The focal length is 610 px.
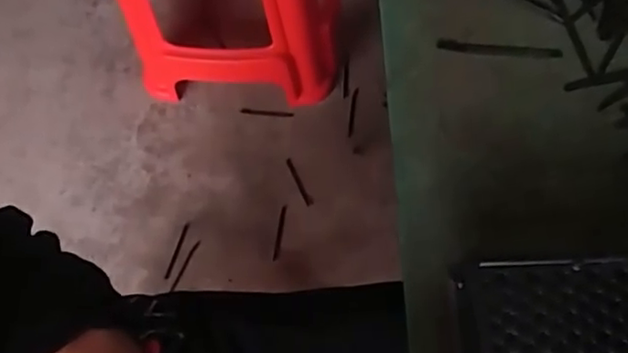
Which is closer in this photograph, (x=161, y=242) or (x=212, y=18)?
(x=161, y=242)

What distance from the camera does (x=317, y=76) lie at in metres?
1.154

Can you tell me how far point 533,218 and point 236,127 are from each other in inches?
31.69

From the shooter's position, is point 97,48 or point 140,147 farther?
point 97,48

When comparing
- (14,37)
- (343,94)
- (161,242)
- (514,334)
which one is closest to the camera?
(514,334)

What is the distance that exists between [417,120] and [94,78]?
951mm

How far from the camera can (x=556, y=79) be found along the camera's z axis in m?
0.512

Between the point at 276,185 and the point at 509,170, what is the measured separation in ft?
2.240

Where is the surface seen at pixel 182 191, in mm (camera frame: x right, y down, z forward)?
(-246, 28, 1134)

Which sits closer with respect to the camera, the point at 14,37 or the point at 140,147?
the point at 140,147

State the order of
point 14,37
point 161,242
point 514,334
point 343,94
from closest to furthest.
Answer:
point 514,334
point 161,242
point 343,94
point 14,37

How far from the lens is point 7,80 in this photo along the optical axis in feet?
4.193

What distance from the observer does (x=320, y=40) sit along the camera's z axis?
111.2 cm

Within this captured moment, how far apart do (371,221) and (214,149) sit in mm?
336

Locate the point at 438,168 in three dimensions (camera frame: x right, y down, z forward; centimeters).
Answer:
(9.9, -0.6, 47.8)

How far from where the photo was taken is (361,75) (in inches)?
48.17

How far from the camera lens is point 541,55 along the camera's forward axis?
0.522m

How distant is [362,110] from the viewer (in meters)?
1.179

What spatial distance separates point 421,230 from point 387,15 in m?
0.209

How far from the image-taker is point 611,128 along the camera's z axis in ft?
1.615

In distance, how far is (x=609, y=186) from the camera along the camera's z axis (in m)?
0.469

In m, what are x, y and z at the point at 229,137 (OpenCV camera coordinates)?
(-0.164, -0.076, 1.176)

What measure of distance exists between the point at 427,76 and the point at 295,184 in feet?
2.034
